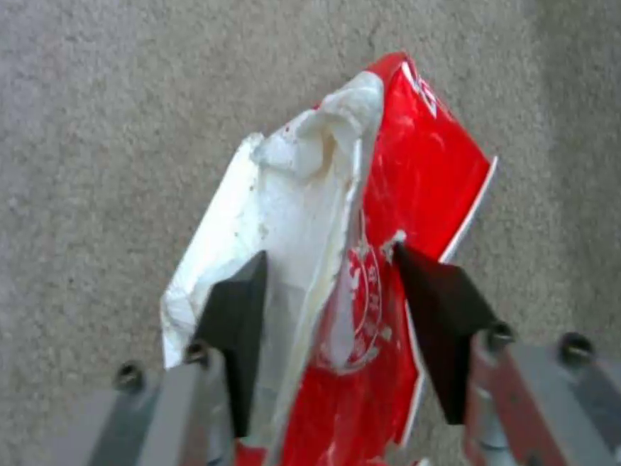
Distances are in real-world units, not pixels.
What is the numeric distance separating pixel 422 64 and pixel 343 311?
0.103m

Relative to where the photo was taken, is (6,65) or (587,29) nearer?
(6,65)

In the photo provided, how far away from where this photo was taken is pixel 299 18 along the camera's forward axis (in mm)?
158

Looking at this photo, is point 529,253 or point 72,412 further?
point 529,253

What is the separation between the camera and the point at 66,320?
4.85 inches

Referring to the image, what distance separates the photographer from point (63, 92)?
0.135 metres

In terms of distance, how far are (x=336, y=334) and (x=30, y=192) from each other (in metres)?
0.119

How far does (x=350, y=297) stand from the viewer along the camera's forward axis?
0.116 metres

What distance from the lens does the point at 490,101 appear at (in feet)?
0.551

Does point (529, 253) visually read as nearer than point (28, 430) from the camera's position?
No

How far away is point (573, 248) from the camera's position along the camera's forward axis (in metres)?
0.163

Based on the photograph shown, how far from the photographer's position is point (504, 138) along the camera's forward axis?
16.6 centimetres

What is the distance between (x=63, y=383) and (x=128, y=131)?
7.3 cm

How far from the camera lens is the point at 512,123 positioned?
16.8 centimetres

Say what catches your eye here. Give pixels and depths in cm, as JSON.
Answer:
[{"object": "red packet", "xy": [387, 268], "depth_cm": 12.2}]

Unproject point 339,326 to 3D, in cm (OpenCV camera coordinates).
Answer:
(1.0, 2.3, 11.5)

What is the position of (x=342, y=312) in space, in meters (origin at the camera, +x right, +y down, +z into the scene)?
(0.010, 0.020, 0.115)

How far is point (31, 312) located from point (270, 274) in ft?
0.283
